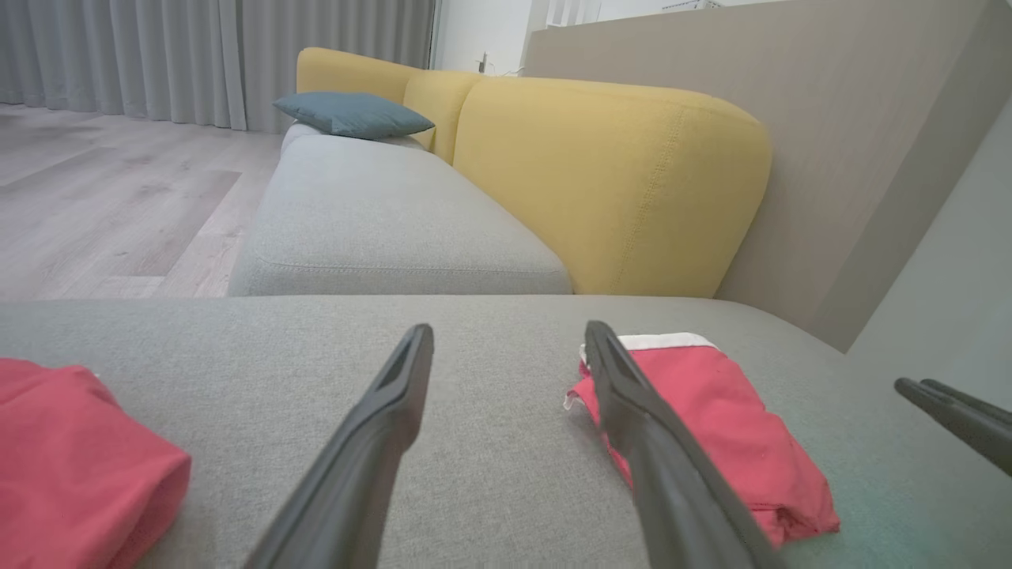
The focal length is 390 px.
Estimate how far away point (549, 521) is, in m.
0.219
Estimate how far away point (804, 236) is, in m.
0.696
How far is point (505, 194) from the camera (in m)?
1.097
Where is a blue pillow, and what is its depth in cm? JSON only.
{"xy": [356, 115], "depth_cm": 146.7}
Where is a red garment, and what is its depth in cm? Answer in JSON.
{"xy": [760, 459], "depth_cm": 23.7}
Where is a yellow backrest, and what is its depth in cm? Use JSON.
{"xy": [623, 167], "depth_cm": 67.3}
